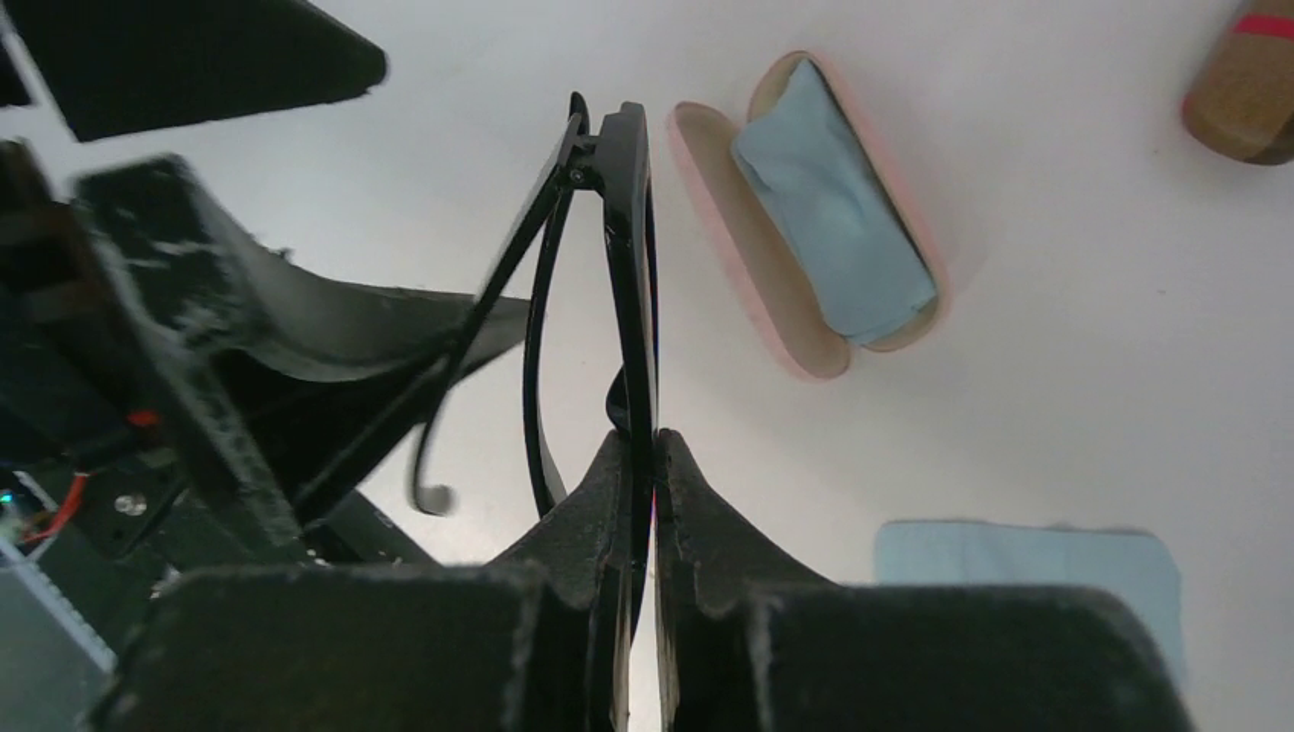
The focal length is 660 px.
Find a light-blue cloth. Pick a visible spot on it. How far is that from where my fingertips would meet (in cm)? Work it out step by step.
Where the fingertips would meet: pixel (644, 442), depth ≈ 14.9 cm
Light-blue cloth: pixel (797, 151), depth ≈ 34.1 cm
Ahead = object depth − fingertip depth = 34.1 − 14.9 = 19.2 cm
Right of the fingertips ≈ 7.7 cm
Down from the fingertips ≈ -12.9 cm
Total distance = √(ahead² + right² + down²) = √(19.2² + 7.7² + (-12.9)²) = 24.4 cm
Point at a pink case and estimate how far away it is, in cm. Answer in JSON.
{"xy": [769, 282], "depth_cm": 31.7}
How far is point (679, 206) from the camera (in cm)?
36.8
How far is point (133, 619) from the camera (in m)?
0.37
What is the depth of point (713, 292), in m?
0.36
